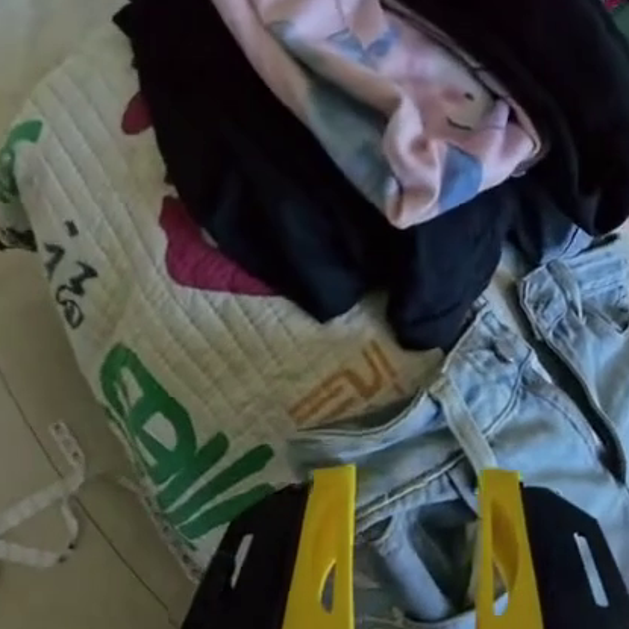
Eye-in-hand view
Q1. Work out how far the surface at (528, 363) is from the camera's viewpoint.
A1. The depth is 27.1 cm.

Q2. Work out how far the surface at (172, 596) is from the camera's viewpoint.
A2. The depth is 50.6 cm.

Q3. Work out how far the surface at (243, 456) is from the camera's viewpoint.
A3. The depth is 24.3 cm.

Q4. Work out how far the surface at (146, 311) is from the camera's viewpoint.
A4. The depth is 23.1 cm.

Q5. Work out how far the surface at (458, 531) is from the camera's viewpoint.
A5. The depth is 19.5 cm.

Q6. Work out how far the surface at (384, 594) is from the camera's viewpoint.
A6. The depth is 21.2 cm.

